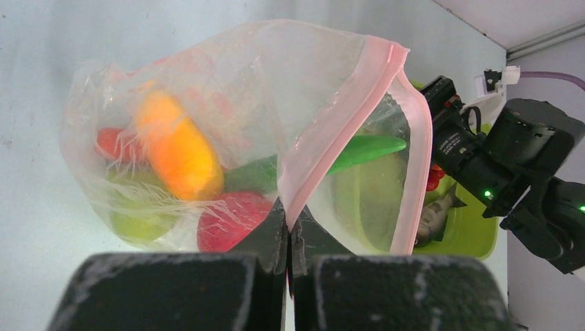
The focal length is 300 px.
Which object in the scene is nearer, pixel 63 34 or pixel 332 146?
pixel 332 146

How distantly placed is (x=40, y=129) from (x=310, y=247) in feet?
1.158

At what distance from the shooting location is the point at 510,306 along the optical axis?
750 mm

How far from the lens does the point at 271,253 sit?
80 millimetres

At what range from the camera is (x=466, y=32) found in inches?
28.25

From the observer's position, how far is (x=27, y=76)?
0.999 feet

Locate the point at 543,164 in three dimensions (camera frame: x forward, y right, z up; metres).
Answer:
(0.295, 0.251, 0.001)

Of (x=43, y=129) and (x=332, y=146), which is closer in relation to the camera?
(x=332, y=146)

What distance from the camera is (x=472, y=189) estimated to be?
1.144 feet

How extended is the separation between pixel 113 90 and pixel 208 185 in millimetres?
159

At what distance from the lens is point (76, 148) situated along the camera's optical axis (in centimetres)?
30.9

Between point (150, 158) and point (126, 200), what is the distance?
4.9cm

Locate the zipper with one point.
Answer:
(332, 138)

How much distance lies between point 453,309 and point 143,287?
0.033 m

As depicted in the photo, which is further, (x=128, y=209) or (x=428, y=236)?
(x=428, y=236)

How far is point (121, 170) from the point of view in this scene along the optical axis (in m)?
0.304

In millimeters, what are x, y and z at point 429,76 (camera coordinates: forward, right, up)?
(628, 287, 189)

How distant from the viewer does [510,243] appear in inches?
30.10
